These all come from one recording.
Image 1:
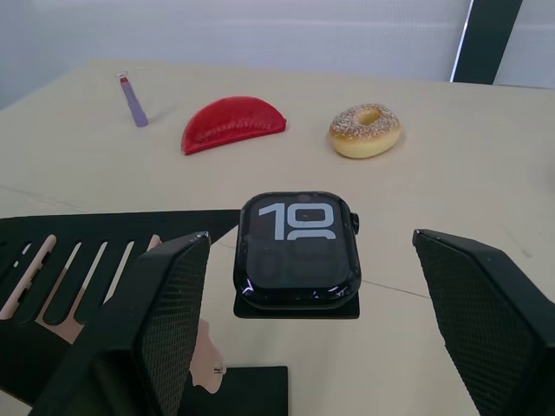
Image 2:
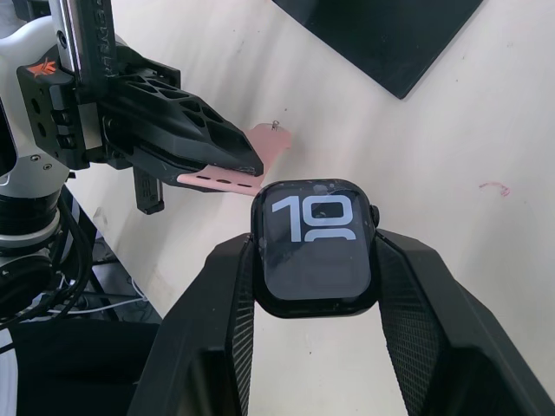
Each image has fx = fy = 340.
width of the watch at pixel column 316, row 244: 3.2 cm
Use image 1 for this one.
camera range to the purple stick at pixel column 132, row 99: 49.9 cm
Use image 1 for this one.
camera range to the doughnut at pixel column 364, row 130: 40.1 cm
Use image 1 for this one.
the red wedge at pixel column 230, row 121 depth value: 46.0 cm
